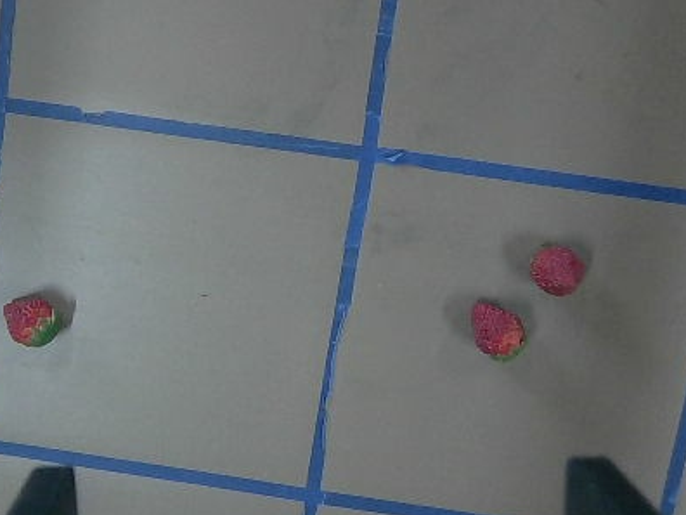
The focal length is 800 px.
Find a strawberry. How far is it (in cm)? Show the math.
Location: (501, 335)
Endpoints: (471, 320), (524, 346)
Apparent span = √((524 − 471)² + (346 − 320)²) = 59 px
Physical span ≈ 3.5 cm
Distance = focal length × physical span / apparent span = 800 × 3.5 / 59 = 47.5 cm
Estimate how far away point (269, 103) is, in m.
0.52
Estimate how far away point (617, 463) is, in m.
0.53
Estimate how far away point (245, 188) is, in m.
0.52
